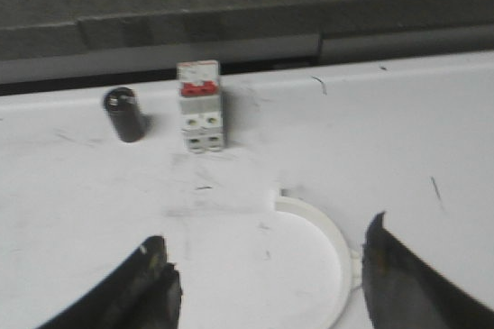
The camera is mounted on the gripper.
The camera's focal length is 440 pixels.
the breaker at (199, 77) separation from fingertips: 29 cm
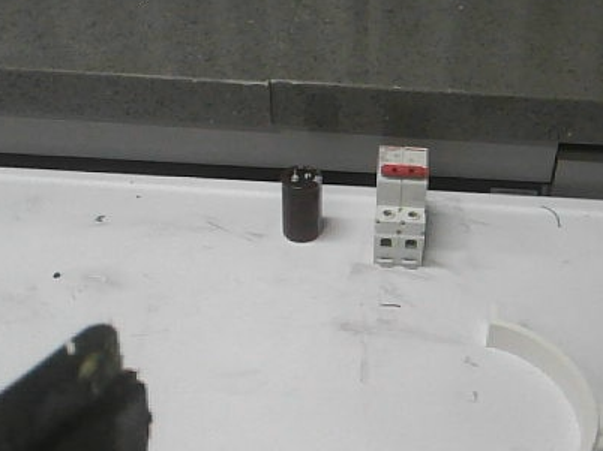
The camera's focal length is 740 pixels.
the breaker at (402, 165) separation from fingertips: 40 cm
